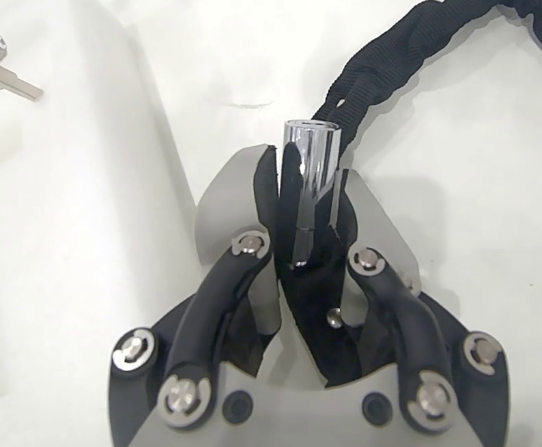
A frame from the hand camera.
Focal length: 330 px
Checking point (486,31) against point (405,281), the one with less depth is point (405,281).
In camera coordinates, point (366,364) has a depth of 8.6 cm.
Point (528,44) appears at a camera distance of 12.2 cm.
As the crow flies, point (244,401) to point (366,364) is 3.5 cm.
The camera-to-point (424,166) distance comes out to 13.1 cm.
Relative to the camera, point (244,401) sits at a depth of 6.8 cm.
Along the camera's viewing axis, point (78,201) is 13.7 cm out.
